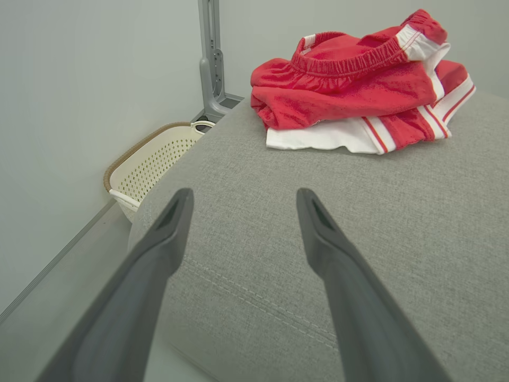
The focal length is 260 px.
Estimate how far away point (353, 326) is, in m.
0.060
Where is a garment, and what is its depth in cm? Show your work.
Pixel: (350, 80)
Endpoints: (259, 115), (463, 67)
Apparent size = sqrt((463 - 259)^2 + (115 - 67)^2) = 210 px
Real size ≈ 23.8 cm
Depth = focal length * real size / apparent size = 260 * 23.8 / 210 = 29.5 cm
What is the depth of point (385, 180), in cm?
25.4
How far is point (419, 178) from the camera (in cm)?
25.4
